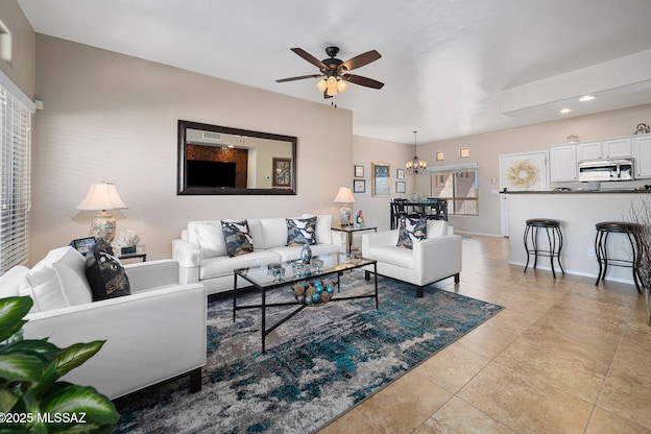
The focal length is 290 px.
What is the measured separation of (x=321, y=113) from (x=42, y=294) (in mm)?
4449

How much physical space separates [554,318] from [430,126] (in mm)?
5234

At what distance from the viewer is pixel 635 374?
1801 mm

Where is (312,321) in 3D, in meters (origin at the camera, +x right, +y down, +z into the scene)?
(-0.11, 0.93, 2.55)

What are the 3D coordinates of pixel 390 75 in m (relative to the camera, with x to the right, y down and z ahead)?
(0.89, -1.93, 3.88)

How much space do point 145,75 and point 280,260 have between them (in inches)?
108

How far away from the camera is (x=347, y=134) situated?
5.38 m

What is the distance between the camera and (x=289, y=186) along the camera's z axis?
463 centimetres

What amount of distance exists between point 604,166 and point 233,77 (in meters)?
6.85

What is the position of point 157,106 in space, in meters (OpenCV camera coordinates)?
(-2.06, -1.35, 3.52)

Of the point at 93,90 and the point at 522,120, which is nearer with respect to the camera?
the point at 93,90

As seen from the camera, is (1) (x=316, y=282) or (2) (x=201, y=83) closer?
(1) (x=316, y=282)

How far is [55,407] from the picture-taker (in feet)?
2.14

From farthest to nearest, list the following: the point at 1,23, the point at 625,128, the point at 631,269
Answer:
the point at 625,128 → the point at 631,269 → the point at 1,23

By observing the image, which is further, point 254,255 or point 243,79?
point 243,79

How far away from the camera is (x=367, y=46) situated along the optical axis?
10.2 feet

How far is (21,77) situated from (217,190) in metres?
2.04

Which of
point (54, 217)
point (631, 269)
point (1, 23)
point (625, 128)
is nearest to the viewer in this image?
point (1, 23)

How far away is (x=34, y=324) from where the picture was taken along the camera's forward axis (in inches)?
47.1

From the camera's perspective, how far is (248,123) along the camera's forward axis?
4212 millimetres

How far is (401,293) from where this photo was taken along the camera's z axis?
327 cm

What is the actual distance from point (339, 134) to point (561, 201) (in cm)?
365

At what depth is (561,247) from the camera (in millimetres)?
4197
